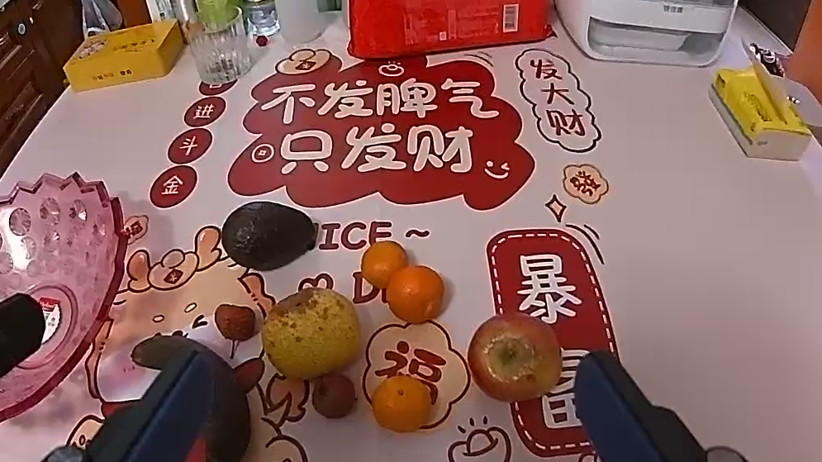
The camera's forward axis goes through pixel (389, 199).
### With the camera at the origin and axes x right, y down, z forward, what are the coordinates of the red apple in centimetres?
(8.0, 8.8, 32.1)

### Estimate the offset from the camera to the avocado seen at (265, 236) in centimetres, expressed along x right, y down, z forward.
(-10.5, 1.8, 40.8)

